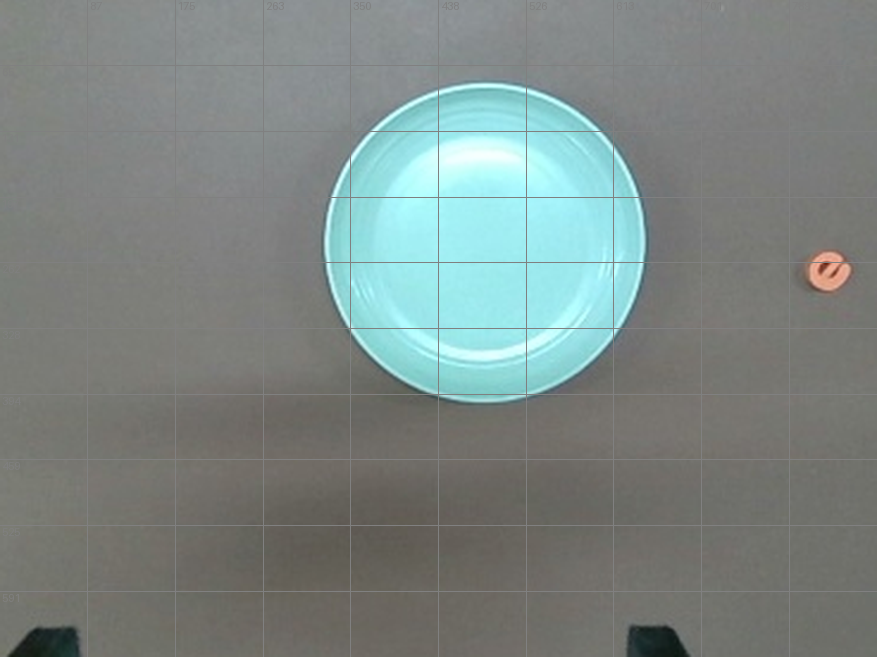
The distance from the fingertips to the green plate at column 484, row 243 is four hundred forty-one millimetres.
